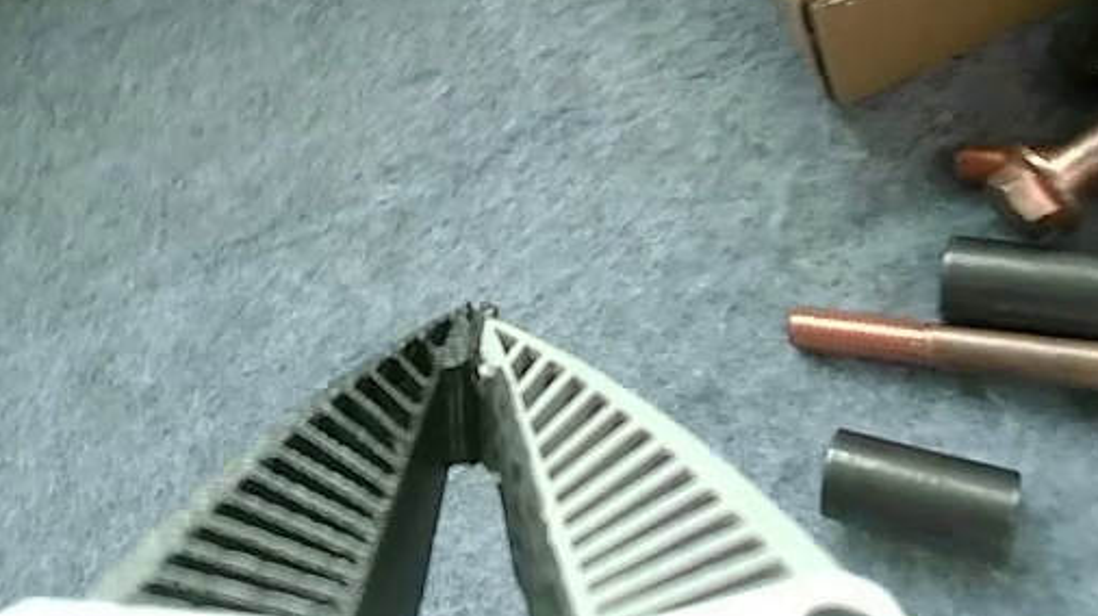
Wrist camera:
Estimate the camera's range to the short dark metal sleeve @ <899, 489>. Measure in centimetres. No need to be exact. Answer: 19 cm
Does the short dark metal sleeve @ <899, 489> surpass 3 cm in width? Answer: no
